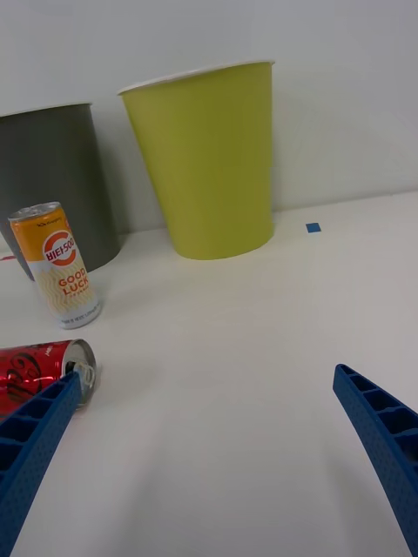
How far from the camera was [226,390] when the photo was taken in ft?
0.869

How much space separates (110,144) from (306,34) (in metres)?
0.350

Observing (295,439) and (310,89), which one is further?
(310,89)

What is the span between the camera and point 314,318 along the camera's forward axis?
32.5 centimetres

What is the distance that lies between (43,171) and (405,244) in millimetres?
471

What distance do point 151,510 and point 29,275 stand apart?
0.446 meters

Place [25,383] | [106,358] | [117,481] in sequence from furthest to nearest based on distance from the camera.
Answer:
1. [106,358]
2. [25,383]
3. [117,481]

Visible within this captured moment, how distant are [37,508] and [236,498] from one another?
12.2 centimetres

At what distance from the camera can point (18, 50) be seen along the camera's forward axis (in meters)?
0.523

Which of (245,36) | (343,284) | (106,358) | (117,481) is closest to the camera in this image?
(117,481)

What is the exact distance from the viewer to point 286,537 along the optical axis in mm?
171

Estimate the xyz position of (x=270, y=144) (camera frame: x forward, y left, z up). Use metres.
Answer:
(0.456, -0.084, 0.180)

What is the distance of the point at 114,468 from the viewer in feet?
0.729

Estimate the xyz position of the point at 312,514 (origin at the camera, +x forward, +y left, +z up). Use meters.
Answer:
(0.178, -0.055, -0.124)

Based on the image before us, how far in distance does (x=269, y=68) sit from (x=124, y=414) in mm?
405

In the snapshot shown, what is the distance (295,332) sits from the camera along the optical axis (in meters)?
0.312

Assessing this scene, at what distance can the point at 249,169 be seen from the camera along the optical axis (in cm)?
43.3

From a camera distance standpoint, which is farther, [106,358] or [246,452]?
[106,358]

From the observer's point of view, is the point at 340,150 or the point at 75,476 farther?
the point at 340,150

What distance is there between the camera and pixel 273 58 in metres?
0.509

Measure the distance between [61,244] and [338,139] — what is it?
1.529 feet

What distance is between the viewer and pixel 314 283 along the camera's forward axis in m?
0.379

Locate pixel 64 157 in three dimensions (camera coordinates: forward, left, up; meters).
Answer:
(0.452, 0.190, 0.162)
